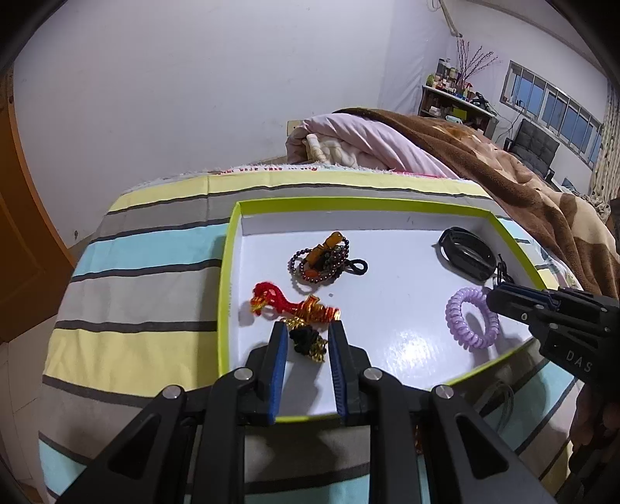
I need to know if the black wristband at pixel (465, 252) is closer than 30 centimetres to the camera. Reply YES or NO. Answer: YES
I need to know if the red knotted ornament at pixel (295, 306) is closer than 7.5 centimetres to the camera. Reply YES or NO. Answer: NO
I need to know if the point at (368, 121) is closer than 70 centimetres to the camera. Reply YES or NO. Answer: YES
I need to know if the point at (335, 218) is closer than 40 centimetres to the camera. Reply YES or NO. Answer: YES
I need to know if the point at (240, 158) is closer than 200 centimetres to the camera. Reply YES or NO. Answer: YES
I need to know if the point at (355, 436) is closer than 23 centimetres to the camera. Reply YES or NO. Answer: YES
